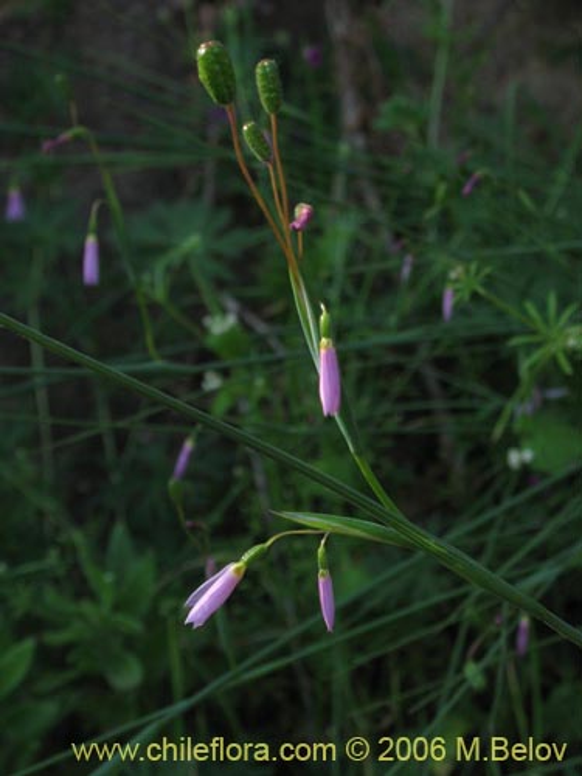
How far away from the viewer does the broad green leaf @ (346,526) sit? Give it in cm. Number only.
26.0
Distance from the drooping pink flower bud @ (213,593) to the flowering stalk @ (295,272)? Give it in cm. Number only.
5.6
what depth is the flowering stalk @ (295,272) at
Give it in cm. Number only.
26.6
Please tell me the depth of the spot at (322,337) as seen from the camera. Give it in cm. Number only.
26.6
